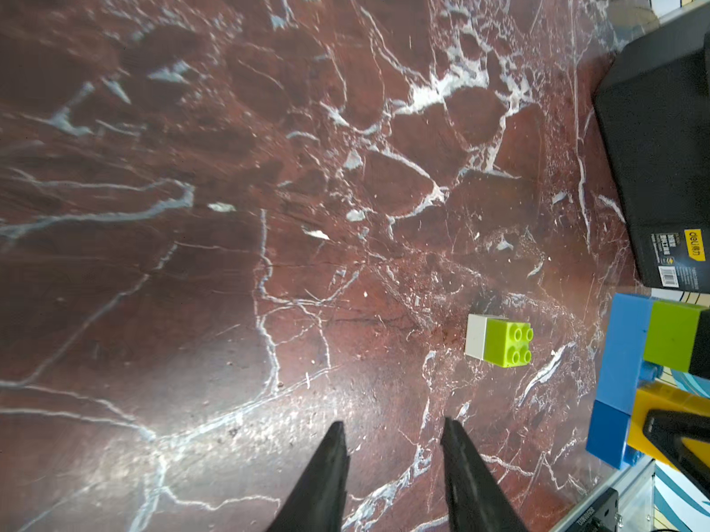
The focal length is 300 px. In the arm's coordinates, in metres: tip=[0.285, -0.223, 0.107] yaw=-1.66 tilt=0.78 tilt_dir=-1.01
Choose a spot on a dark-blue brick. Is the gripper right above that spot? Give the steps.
Dark-blue brick: pixel (609, 435)
Going straight down, the gripper lands at: (292, 356)
Gap right in the picture ~ 0.155 m
Gap up in the picture ~ -0.050 m
Picture right, in the arm's axes = (cos(yaw), sin(yaw)) = (cos(-1.66), sin(-1.66)) = (-0.089, -0.996)
Picture up, in the arm's axes = (-sin(yaw), cos(yaw)) = (0.996, -0.089)
Move = gap right * picture right + gap up * picture up = 0.155 * (-0.089, -0.996) + (-0.050) * (0.996, -0.089) = (-0.064, -0.150) m
Target = tip + move = (0.285, -0.223) + (-0.064, -0.150) = (0.221, -0.373) m
Distance to move = sqrt((-0.064)**2 + (-0.150)**2) = 0.163 m
Lined up (within 0.02 m)? 0.163 >= 0.02, so no
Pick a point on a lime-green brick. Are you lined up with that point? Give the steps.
Lime-green brick: pixel (671, 338)
Going straight down, the gripper lands at: (292, 356)
Gap right in the picture ~ 0.160 m
Gap up in the picture ~ 0.010 m
Picture right, in the arm's axes = (cos(yaw), sin(yaw)) = (cos(-1.66), sin(-1.66)) = (-0.089, -0.996)
Picture up, in the arm's axes = (-sin(yaw), cos(yaw)) = (0.996, -0.089)
Move = gap right * picture right + gap up * picture up = 0.160 * (-0.089, -0.996) + 0.010 * (0.996, -0.089) = (-0.004, -0.160) m
Target = tip + move = (0.285, -0.223) + (-0.004, -0.160) = (0.281, -0.383) m
Distance to move = sqrt((-0.004)**2 + (-0.160)**2) = 0.160 m
Lined up (within 0.02 m)? 0.160 >= 0.02, so no
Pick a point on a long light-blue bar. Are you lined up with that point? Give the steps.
Long light-blue bar: pixel (620, 362)
Going straight down, the gripper lands at: (292, 356)
Gap right in the picture ~ 0.158 m
Gap up in the picture ~ -0.008 m
Picture right, in the arm's axes = (cos(yaw), sin(yaw)) = (cos(-1.66), sin(-1.66)) = (-0.089, -0.996)
Picture up, in the arm's axes = (-sin(yaw), cos(yaw)) = (0.996, -0.089)
Move = gap right * picture right + gap up * picture up = 0.158 * (-0.089, -0.996) + (-0.008) * (0.996, -0.089) = (-0.022, -0.157) m
Target = tip + move = (0.285, -0.223) + (-0.022, -0.157) = (0.263, -0.380) m
Distance to move = sqrt((-0.022)**2 + (-0.157)**2) = 0.159 m
Lined up (within 0.02 m)? 0.159 >= 0.02, so no
